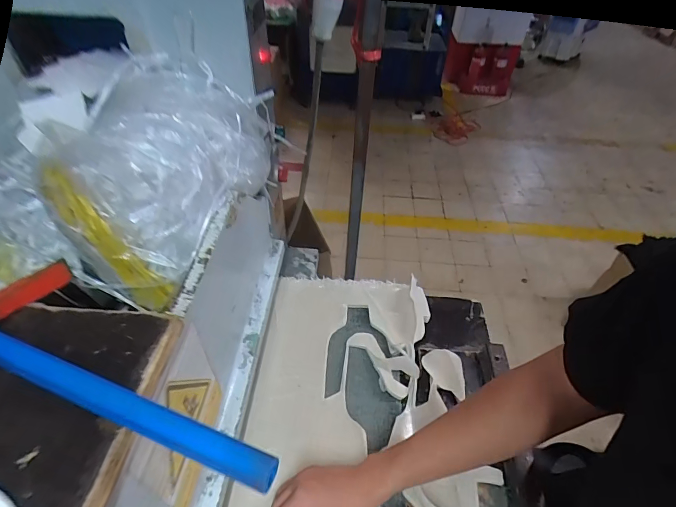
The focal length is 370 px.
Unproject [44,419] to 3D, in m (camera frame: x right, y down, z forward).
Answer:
(-0.198, 0.111, 0.251)

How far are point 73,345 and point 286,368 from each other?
35.1 centimetres

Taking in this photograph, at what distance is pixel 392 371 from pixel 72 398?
0.457m

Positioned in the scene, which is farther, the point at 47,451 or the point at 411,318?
the point at 411,318

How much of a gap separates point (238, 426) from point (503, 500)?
1.191 feet

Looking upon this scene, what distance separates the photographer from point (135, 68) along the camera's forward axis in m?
0.451

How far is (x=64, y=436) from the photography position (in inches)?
9.53

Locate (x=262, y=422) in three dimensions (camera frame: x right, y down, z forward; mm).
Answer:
(-108, 240, 529)

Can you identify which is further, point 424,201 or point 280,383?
point 424,201

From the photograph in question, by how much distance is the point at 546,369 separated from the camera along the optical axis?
1.327 feet

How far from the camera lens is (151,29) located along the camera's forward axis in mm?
452

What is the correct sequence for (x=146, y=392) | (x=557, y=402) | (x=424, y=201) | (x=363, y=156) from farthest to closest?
1. (x=424, y=201)
2. (x=363, y=156)
3. (x=557, y=402)
4. (x=146, y=392)

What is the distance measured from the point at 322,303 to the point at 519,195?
7.993ft

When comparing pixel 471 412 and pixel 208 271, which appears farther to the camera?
pixel 208 271

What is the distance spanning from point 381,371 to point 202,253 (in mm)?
350

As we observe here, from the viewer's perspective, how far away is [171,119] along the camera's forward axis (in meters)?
0.402

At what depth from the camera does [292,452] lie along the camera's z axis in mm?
516

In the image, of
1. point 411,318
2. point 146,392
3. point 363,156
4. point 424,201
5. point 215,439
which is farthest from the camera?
point 424,201

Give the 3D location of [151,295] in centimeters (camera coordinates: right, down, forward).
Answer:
(-20.4, 4.6, 40.6)

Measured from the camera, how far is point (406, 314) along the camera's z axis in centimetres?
66.9

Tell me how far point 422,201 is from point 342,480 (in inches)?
95.91

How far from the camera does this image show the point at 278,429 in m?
0.528

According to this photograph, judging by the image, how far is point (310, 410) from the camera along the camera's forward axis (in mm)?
550
